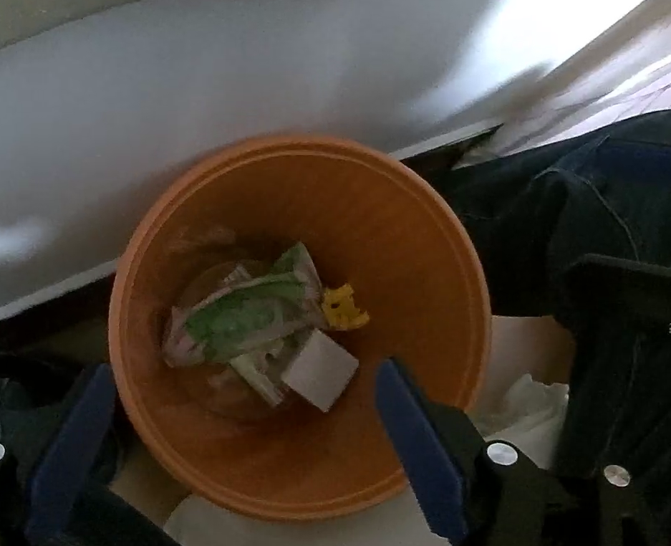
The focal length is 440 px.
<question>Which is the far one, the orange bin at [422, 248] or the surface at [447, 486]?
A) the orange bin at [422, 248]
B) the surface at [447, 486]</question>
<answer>A)</answer>
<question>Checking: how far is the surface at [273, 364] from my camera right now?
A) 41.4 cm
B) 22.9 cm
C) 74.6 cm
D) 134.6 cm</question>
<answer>A)</answer>
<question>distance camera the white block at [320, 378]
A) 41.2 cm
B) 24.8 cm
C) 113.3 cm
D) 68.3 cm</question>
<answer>A)</answer>
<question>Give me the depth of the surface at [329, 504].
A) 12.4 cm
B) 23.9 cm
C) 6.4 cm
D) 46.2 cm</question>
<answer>B)</answer>
